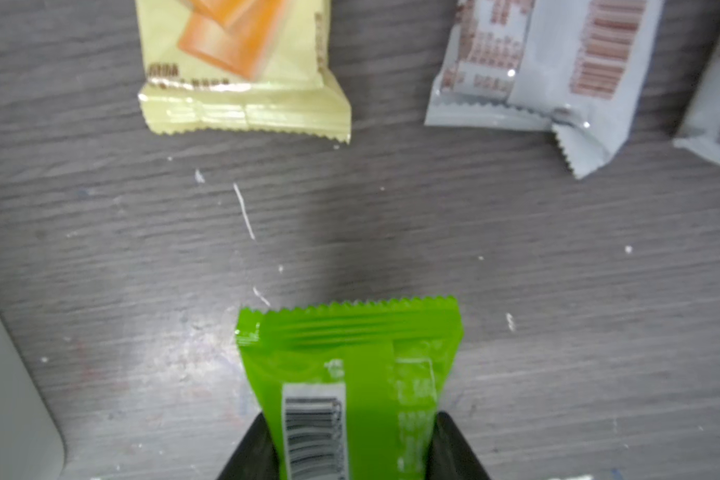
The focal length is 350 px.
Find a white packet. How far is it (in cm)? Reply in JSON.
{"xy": [546, 65], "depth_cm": 8.5}
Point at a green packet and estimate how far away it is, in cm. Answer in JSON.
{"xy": [349, 366], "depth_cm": 6.9}
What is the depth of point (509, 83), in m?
0.09
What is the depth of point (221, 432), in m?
0.13
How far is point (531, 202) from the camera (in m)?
0.11
